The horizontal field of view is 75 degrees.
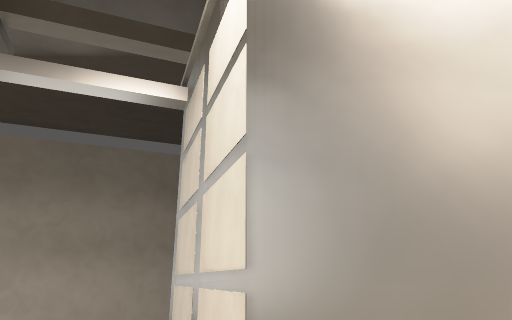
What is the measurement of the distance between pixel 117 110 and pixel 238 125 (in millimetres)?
5677

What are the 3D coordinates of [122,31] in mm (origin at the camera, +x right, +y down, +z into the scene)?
(-1400, -1347, 3535)

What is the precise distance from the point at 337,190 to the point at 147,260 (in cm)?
671.8

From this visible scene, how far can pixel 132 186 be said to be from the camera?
7058mm

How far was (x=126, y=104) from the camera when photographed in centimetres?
624.6

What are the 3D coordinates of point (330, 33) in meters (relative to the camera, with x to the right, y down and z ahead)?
(0.182, -0.309, 0.822)

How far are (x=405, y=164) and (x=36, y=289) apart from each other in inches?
281.09

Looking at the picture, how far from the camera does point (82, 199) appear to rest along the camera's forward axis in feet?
21.794

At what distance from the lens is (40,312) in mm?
5849

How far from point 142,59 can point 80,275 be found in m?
4.139

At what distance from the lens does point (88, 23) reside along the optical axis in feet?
11.244

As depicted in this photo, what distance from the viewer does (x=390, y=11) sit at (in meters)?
0.625

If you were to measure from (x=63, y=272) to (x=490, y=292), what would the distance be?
7144mm

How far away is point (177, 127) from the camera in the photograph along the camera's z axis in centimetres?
720.9

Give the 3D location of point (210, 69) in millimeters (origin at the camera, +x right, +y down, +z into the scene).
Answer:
(-303, -604, 2249)

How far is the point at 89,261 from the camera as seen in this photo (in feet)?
20.843

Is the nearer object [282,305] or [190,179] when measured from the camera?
[282,305]

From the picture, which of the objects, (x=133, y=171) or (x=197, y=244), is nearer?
(x=197, y=244)

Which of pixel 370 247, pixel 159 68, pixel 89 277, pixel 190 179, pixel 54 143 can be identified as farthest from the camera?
pixel 54 143

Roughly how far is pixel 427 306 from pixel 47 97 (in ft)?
22.635

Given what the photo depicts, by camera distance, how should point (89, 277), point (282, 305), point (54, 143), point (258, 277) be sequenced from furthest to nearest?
point (54, 143)
point (89, 277)
point (258, 277)
point (282, 305)

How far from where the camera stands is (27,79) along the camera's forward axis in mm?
2867

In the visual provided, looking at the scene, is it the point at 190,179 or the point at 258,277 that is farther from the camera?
the point at 190,179
